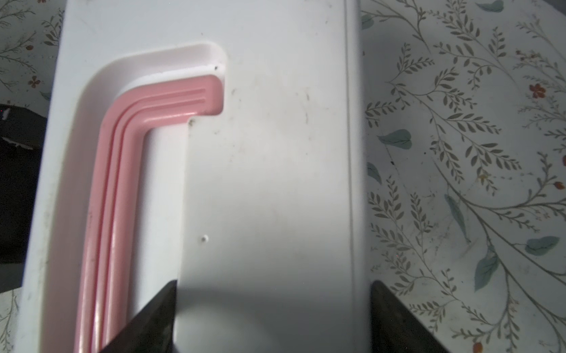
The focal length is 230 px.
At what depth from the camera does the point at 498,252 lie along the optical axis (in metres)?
0.210

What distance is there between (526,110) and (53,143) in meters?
0.357

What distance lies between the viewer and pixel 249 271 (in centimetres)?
8.4

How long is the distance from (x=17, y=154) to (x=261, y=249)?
0.187 meters

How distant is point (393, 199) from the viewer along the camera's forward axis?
215mm

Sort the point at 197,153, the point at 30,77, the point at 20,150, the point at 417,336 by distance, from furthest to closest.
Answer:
1. the point at 30,77
2. the point at 20,150
3. the point at 197,153
4. the point at 417,336

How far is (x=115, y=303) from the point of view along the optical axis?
91 millimetres

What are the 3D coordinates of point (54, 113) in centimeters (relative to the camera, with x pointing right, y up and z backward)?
(-9.8, 2.5, -9.2)

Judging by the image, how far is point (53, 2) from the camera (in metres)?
0.235

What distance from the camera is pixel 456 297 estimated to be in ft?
0.678

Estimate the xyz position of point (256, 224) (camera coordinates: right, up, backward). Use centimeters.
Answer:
(-1.0, -1.7, -8.5)

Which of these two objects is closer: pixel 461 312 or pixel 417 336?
pixel 417 336

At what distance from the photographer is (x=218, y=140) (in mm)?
89

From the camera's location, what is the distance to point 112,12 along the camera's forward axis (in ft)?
0.318

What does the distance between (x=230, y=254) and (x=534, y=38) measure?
0.343 meters

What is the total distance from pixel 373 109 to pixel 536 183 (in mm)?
158

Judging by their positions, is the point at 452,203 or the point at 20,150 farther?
the point at 452,203

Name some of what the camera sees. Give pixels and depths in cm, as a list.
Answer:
- lid [271, 143]: 8.8 cm
